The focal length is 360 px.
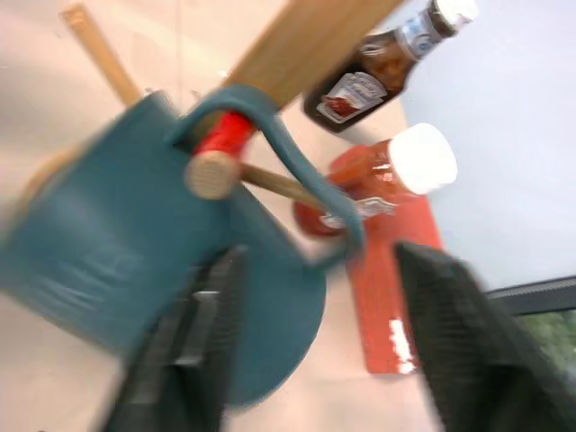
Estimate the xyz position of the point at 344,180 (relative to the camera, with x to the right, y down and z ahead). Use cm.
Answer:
(4.9, -2.8, 28.9)

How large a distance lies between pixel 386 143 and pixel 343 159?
0.129 metres

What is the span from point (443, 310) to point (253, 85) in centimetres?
8.1

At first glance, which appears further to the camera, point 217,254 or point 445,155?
point 445,155

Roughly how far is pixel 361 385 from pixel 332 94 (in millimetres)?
273

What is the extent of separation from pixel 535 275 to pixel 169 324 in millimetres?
591

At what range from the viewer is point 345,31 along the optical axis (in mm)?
95

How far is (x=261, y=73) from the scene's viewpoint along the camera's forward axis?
0.108 meters

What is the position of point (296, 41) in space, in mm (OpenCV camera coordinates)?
(4, -49, 99)

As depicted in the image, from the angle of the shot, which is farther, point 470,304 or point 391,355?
point 391,355

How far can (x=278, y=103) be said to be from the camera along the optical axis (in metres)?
0.115

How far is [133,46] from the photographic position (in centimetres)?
30.2

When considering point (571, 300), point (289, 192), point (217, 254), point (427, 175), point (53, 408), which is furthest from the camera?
point (571, 300)

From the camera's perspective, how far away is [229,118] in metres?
0.098

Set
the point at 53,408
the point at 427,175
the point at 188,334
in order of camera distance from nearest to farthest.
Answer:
the point at 188,334
the point at 53,408
the point at 427,175

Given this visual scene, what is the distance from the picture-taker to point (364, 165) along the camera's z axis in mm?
273

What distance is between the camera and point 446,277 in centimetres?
7.5

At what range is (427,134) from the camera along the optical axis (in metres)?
0.257

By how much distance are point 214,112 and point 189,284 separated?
5.1 cm

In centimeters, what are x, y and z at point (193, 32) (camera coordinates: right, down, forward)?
(-9.0, -18.3, 35.3)

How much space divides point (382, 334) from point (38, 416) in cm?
24.9

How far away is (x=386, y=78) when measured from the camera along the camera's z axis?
32.4 centimetres

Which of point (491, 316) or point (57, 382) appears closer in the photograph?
point (491, 316)
